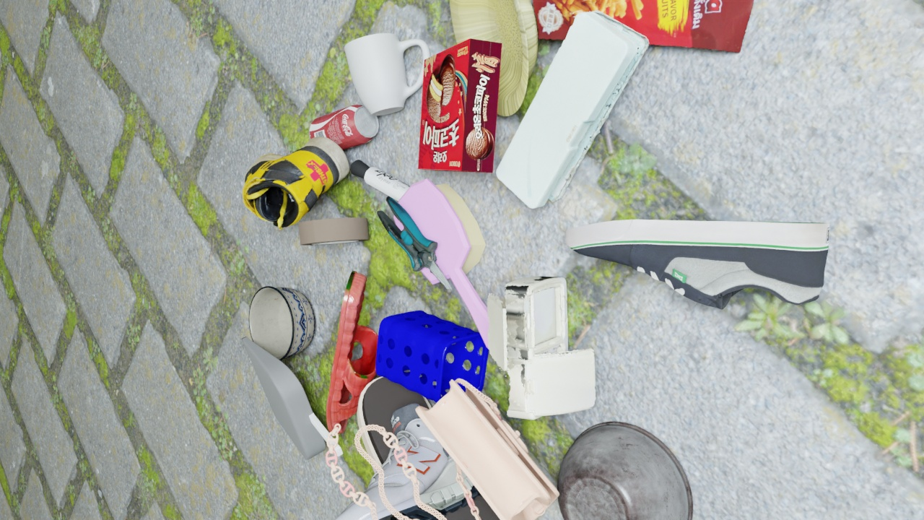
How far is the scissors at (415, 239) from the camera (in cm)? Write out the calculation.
Edge pixels: (386, 197), (450, 291)
Actual size parallel to the image plane ≈ 13.8 cm
Apparent size = sqrt((450 - 386)^2 + (291 - 197)^2) = 114 px
Focal length ≈ 660 px
Distance from the camera = focal length * actual size / apparent size = 660 * 13.8 / 114 = 79.9 cm
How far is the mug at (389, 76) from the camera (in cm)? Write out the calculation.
Edge pixels: (345, 56), (430, 56)
Actual size parallel to the image plane ≈ 10.8 cm
Apparent size = 430 - 345 = 85 px
Distance from the camera = focal length * actual size / apparent size = 660 * 10.8 / 85 = 83.9 cm
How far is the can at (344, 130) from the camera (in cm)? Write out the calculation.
Edge pixels: (311, 138), (376, 116)
Actual size parallel to the image plane ≈ 9.6 cm
Apparent size = sqrt((376 - 311)^2 + (138 - 116)^2) = 69 px
Distance from the camera = focal length * actual size / apparent size = 660 * 9.6 / 69 = 91.8 cm
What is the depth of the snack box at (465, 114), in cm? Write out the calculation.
Edge pixels: (464, 40), (456, 171)
Actual size parallel to the image plane ≈ 14.9 cm
Apparent size = sqrt((464 - 456)^2 + (171 - 40)^2) = 131 px
Distance from the camera = focal length * actual size / apparent size = 660 * 14.9 / 131 = 75.1 cm
